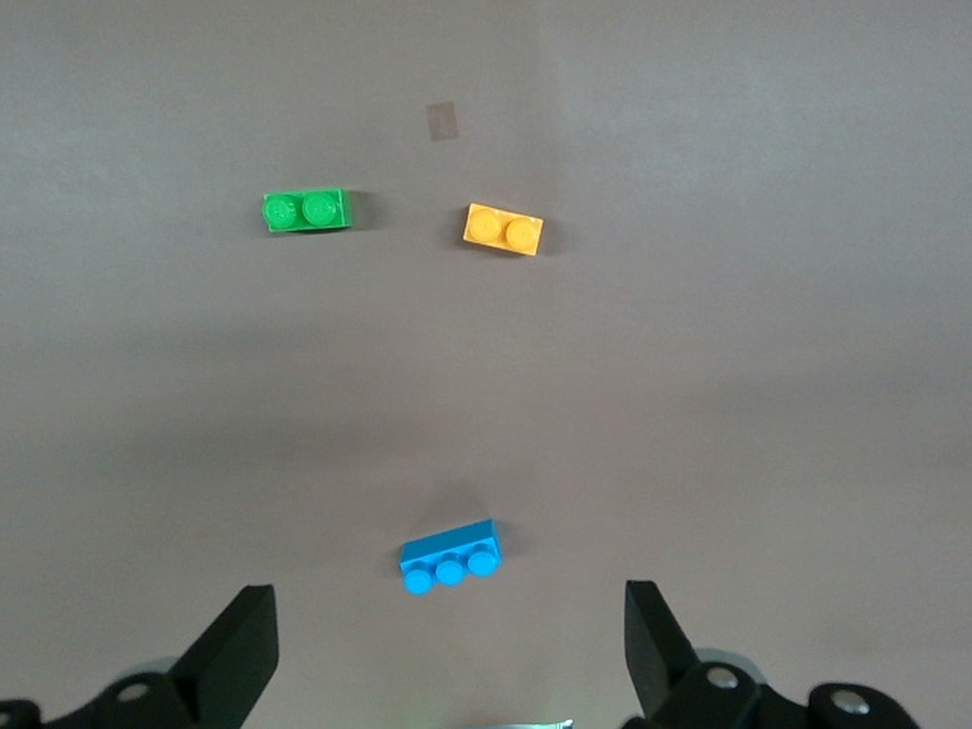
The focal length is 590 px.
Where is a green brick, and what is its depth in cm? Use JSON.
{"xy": [301, 208], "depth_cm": 47.4}
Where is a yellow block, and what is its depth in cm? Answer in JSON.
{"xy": [497, 228], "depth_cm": 48.6}
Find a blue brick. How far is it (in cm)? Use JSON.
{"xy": [444, 558], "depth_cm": 56.4}
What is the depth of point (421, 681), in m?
0.641
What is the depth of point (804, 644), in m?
0.649
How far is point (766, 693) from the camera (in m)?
0.102
